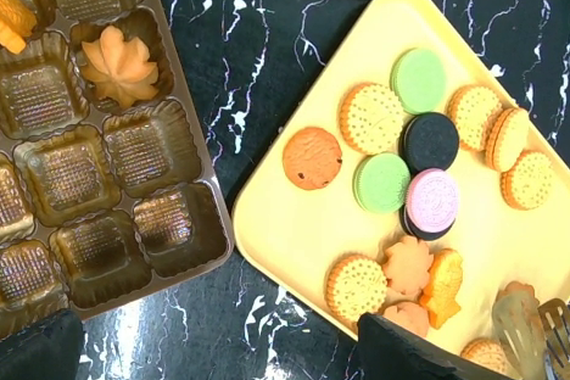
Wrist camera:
Which vertical line of a 3x3 composition grid lies farther from the brown tray located at 3,199: right or left? right
If the goal is to get the orange fish-like cookie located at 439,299 farther from the photo's vertical midline, should I tap its left or right side? left
Assuming x increases rightward, does the orange fish-like cookie have a larger x-coordinate than the image's centre pixel? yes
